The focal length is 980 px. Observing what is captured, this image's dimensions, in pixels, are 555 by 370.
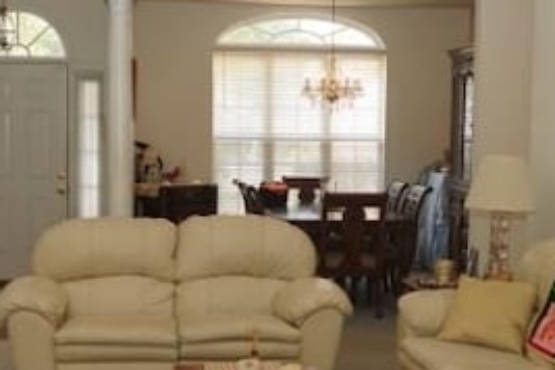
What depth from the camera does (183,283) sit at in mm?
5252

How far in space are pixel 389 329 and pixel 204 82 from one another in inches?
134

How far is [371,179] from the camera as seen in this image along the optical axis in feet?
31.3

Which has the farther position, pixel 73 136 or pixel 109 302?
pixel 73 136

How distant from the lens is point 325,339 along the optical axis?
4834 mm

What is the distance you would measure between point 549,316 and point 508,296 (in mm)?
228

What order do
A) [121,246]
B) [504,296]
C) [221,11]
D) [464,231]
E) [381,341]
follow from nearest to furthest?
[504,296] < [121,246] < [381,341] < [464,231] < [221,11]

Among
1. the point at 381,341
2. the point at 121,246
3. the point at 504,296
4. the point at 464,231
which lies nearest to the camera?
the point at 504,296

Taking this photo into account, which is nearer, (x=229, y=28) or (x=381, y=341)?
(x=381, y=341)

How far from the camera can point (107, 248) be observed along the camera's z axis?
17.0ft

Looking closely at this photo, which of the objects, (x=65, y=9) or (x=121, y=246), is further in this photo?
(x=65, y=9)

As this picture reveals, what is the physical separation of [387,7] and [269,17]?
44.3 inches

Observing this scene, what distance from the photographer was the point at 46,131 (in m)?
8.63

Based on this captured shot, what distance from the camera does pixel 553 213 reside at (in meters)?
5.31

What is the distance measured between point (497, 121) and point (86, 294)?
3.02 m

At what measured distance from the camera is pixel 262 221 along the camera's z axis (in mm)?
5391

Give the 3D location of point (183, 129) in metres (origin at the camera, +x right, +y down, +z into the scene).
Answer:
(-0.88, -0.52, 9.23)

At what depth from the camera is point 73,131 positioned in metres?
8.66

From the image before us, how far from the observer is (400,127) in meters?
9.52

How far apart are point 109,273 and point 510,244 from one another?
2.46m

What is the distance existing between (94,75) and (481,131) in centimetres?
367

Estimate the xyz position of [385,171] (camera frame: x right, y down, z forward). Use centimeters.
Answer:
(105, -13, 954)

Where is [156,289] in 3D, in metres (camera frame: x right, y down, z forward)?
(-0.64, 0.56, 5.20)
